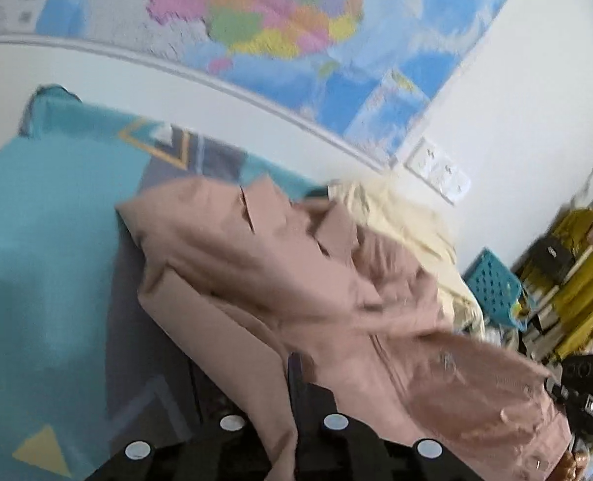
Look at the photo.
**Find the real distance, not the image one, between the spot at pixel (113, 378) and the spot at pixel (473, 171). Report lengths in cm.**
89.5 cm

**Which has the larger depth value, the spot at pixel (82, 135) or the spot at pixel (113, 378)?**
the spot at pixel (82, 135)

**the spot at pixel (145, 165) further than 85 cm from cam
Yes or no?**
no

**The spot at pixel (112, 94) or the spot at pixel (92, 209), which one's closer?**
the spot at pixel (92, 209)

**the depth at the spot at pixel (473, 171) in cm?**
73.4 cm

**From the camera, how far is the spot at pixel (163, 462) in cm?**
5.8 cm

